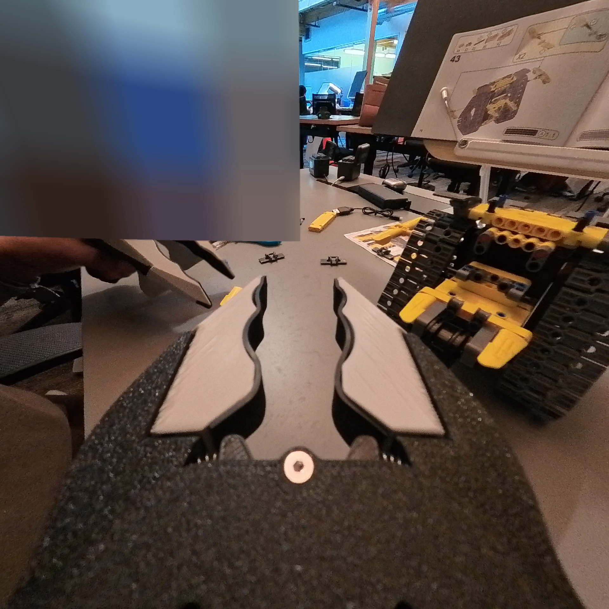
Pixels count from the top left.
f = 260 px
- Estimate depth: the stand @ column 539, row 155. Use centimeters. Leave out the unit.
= 28.7
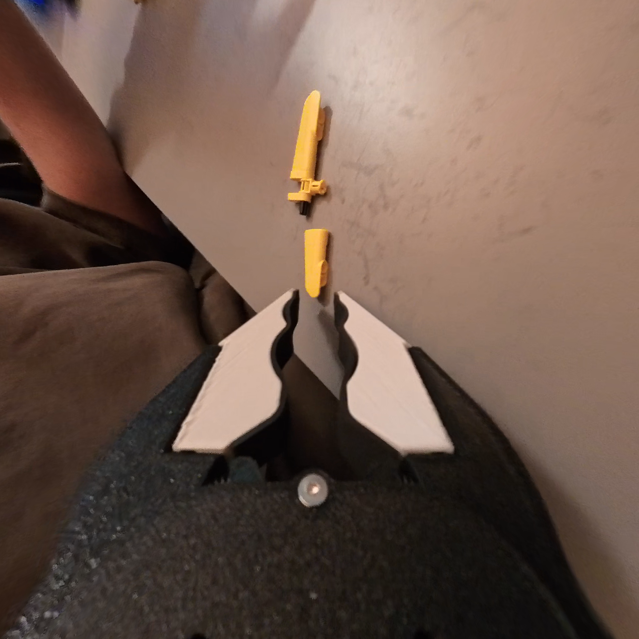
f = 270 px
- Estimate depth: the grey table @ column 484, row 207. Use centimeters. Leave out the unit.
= 11.4
